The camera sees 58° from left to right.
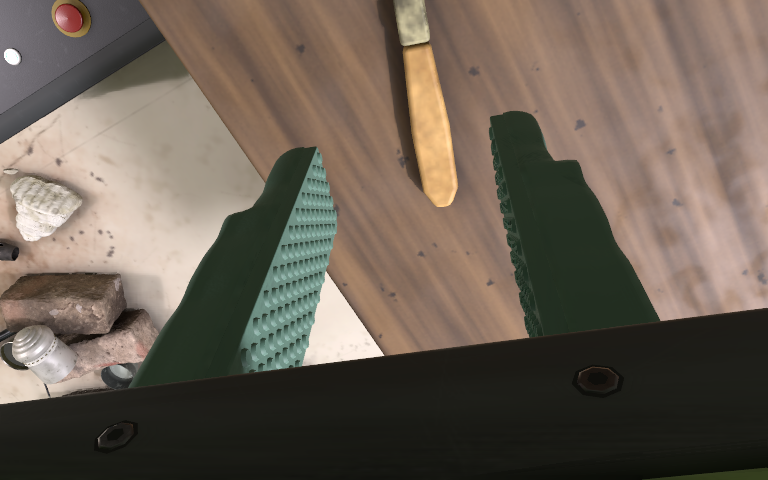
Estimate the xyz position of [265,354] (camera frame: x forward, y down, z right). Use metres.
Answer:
(0.116, 0.019, -0.020)

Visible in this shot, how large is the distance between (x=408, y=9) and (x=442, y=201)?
0.319ft

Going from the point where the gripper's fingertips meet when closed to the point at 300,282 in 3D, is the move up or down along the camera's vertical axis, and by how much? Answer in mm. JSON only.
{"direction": "down", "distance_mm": 27}

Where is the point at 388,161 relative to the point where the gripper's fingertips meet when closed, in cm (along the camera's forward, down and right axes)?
(17.5, -2.3, -0.5)

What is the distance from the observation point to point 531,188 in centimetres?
13.2

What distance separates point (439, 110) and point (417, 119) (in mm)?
11

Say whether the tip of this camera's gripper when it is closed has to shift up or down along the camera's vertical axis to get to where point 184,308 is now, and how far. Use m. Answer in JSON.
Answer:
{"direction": "down", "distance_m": 0.030}

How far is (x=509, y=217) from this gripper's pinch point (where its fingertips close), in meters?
0.050

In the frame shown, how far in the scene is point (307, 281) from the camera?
14.9cm

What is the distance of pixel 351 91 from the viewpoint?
13.50 inches

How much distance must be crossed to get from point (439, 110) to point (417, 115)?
0.011 meters

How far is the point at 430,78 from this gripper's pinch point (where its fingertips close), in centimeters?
15.5

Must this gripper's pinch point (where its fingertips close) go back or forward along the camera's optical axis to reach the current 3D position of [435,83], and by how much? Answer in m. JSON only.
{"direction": "forward", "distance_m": 0.144}

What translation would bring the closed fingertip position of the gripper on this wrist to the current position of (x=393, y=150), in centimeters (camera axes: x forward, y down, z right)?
(17.2, -2.8, -0.2)

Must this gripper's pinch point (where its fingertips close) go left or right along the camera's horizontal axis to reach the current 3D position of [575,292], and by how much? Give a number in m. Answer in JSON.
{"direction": "right", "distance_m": 0.020}

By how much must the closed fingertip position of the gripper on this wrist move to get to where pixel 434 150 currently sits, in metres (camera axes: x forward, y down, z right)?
(0.160, -0.026, 0.018)

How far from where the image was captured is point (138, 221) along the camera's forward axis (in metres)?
1.277

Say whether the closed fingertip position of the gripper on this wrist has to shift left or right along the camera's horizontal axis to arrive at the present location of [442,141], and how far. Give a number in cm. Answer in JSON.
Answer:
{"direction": "right", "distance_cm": 2.2}

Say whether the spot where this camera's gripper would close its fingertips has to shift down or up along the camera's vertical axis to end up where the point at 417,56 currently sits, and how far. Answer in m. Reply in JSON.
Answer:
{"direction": "up", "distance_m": 0.067}

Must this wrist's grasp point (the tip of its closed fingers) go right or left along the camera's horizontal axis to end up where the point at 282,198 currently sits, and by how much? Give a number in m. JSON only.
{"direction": "left", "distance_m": 0.029}
